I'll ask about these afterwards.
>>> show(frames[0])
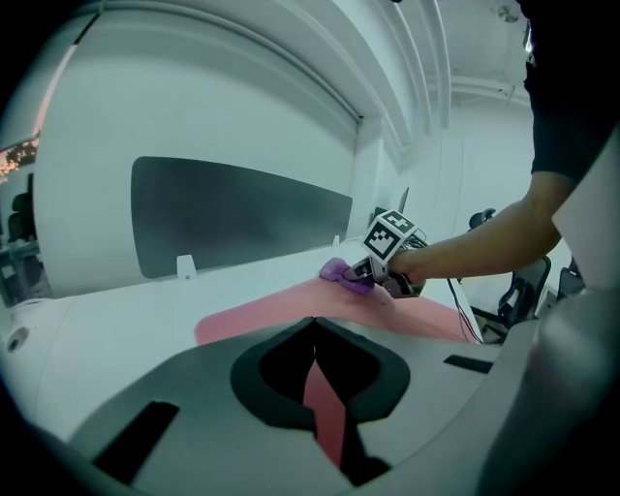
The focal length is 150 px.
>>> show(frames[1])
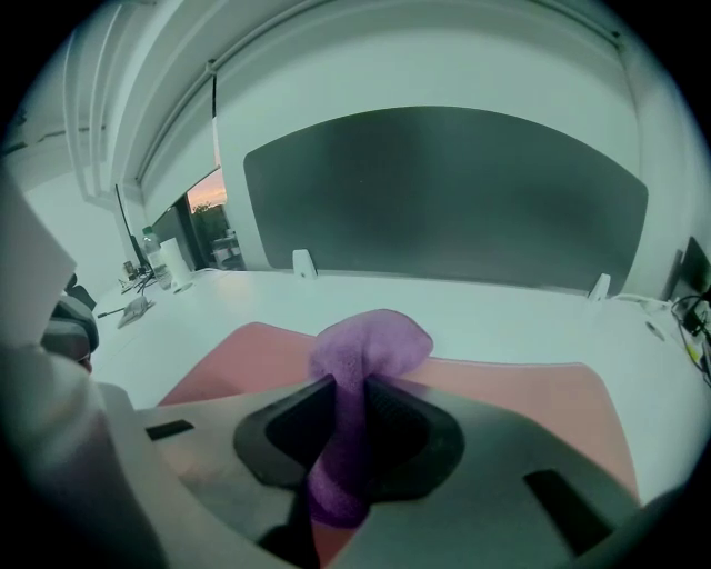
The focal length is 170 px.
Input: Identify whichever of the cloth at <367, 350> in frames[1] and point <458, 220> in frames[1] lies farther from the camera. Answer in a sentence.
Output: Point <458, 220> in frames[1] is further away.
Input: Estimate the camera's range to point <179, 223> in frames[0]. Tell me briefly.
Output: 228 millimeters or so.
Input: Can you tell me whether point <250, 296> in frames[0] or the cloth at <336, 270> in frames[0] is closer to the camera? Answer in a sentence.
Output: Point <250, 296> in frames[0] is closer.
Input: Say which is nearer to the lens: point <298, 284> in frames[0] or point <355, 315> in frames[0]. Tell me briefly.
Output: Should be point <355, 315> in frames[0].
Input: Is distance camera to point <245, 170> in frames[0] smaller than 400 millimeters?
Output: yes
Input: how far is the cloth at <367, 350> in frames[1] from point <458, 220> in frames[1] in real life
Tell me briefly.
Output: Around 207 millimeters, point to point.
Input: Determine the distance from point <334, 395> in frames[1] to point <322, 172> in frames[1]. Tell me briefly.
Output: Straight line: 267 millimeters.
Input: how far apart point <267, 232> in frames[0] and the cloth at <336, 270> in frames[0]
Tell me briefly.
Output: Roughly 216 millimeters in a straight line.
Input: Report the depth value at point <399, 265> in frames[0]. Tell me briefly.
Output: Looks like 237 millimeters.
